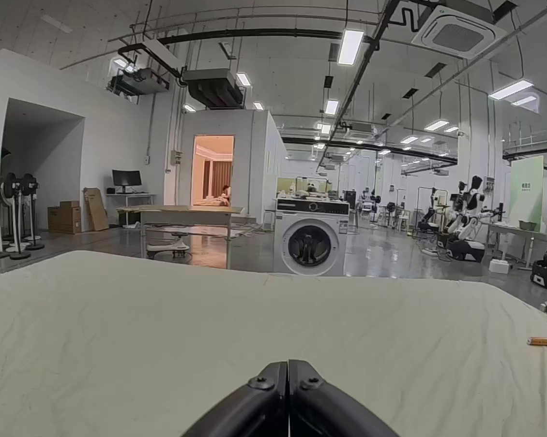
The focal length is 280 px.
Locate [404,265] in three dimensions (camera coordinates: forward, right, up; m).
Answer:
(3.696, 1.923, -0.672)

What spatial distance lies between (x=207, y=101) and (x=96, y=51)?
14.087 feet

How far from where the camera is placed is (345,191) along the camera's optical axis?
796.1 cm

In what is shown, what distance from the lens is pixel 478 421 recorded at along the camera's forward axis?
0.841 feet

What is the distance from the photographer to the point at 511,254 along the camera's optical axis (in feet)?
14.125

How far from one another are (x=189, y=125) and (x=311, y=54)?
13.386ft

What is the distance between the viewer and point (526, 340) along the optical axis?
0.454 meters

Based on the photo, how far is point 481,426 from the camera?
24.5cm

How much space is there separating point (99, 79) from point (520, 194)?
10837 mm

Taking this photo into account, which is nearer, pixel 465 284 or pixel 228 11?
pixel 465 284

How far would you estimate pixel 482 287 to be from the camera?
0.892 m

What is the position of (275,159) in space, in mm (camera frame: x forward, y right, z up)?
(7959, 37, 1738)

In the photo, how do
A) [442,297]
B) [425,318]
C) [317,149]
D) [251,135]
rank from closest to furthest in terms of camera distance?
[425,318] < [442,297] < [251,135] < [317,149]

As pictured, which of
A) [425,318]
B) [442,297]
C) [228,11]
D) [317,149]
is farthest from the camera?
[317,149]

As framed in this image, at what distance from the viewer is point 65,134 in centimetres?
452.1

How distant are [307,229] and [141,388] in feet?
6.423

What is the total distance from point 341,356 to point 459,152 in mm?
7666

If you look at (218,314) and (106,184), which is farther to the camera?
(106,184)

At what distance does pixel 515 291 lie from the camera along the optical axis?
2.417 metres

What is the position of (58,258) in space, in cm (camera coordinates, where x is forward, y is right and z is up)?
(97.2, -95.4, -15.1)

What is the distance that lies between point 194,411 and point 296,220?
72.99 inches

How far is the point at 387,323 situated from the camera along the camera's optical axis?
0.615m

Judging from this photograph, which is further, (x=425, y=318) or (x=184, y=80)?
(x=184, y=80)
